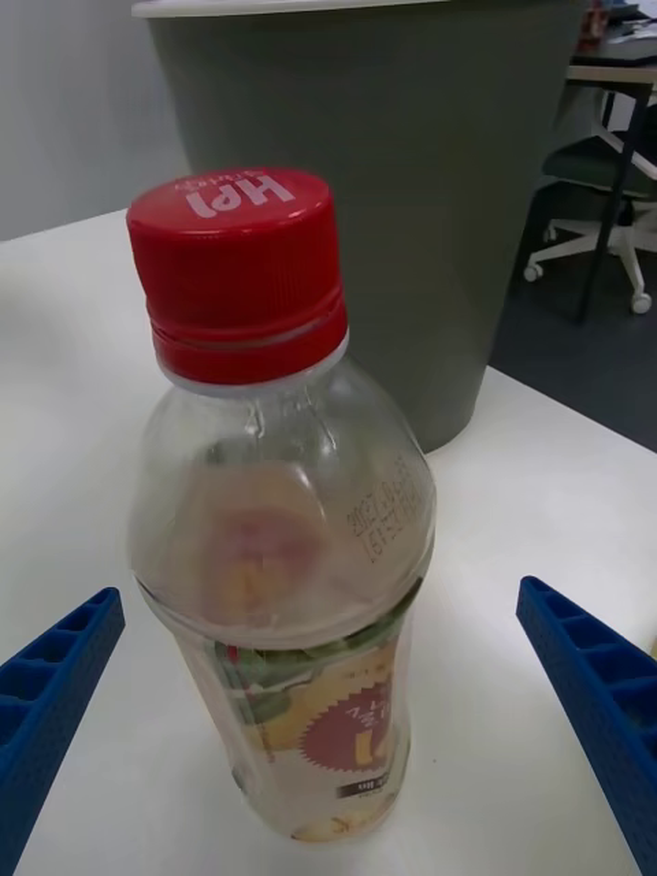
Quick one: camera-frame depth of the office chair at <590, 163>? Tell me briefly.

Somewhere near 1.789 m.

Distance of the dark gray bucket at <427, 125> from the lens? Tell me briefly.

Its depth is about 0.199 m.

